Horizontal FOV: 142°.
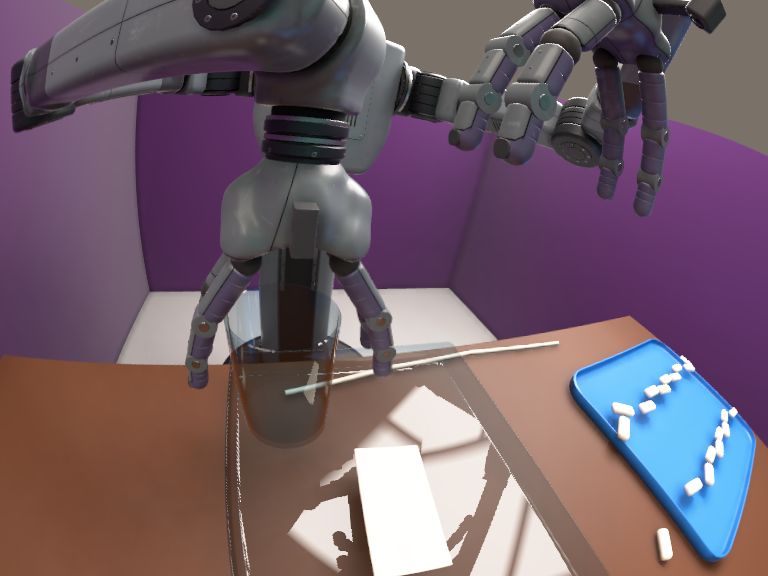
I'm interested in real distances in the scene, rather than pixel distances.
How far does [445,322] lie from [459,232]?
0.69 metres

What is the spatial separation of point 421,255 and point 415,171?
62.2 centimetres

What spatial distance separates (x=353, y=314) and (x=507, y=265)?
40.15 inches

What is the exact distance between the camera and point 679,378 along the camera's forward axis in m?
0.50

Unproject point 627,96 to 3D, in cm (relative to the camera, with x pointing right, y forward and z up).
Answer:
(31.8, 25.8, 25.0)

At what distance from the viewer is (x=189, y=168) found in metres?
1.39

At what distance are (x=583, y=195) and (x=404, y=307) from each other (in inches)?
52.16

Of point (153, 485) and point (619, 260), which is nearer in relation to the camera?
point (153, 485)

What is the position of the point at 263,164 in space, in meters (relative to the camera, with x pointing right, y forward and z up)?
(-0.079, 0.181, 0.081)

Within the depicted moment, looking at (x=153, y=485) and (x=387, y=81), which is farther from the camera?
(x=387, y=81)

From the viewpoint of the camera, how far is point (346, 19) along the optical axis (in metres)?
0.12

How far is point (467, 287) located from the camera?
2.24 m

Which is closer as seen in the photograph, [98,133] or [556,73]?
[556,73]

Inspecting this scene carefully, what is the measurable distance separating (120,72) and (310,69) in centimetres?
11.9

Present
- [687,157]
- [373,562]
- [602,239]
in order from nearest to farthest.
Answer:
[373,562] < [687,157] < [602,239]

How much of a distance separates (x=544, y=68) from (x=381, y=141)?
0.54 metres

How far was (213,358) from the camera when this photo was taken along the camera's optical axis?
1.33 metres

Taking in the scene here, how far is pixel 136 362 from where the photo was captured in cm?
114.4

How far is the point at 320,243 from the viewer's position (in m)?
0.20

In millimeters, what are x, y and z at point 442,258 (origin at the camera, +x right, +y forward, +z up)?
(442, 2300, 223)

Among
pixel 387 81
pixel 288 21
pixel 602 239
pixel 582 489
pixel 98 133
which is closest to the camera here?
pixel 288 21

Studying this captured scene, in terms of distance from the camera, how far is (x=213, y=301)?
19.4 centimetres

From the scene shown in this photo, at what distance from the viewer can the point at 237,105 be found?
131.8 centimetres
